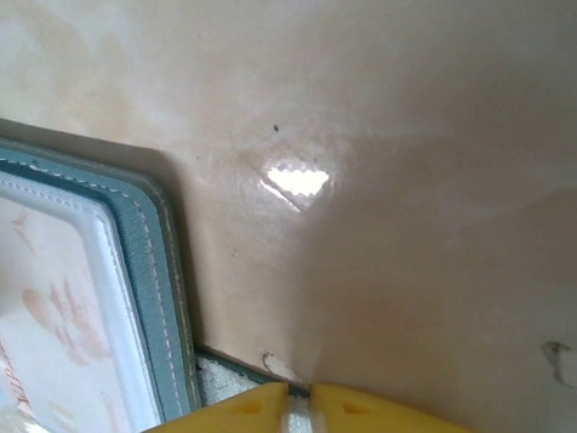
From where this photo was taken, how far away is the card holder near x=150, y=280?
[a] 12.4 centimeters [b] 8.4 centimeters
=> b
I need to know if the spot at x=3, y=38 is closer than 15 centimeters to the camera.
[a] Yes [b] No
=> a
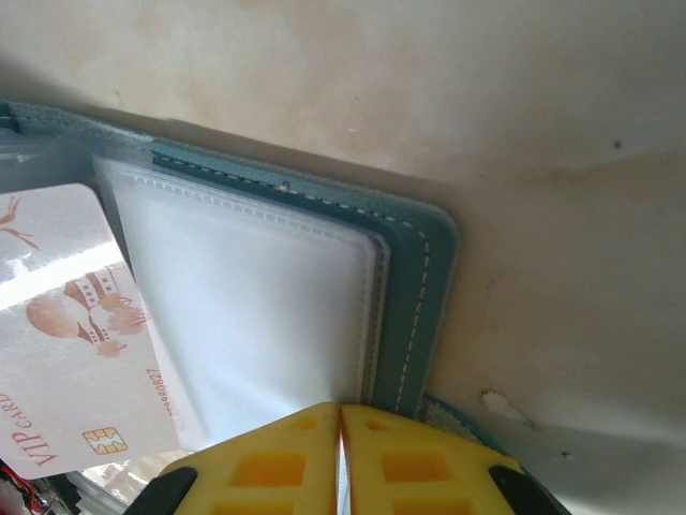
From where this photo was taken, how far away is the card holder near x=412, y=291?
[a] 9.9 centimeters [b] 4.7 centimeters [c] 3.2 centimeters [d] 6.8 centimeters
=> d
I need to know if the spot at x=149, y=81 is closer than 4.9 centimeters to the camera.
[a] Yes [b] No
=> b
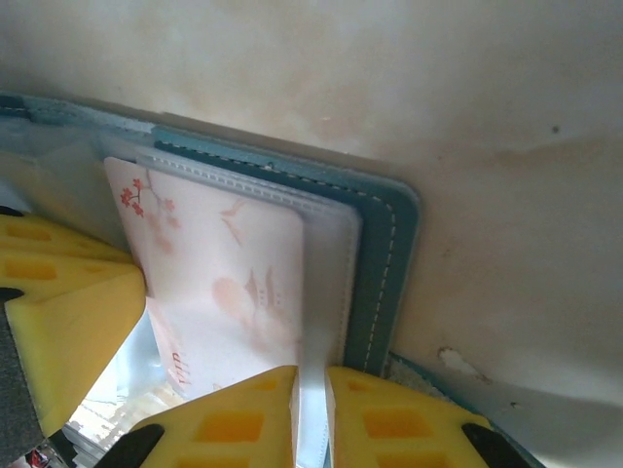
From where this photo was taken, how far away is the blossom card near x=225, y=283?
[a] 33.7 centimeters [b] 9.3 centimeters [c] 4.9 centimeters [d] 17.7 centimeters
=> b
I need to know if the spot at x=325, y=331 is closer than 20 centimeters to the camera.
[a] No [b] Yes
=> b
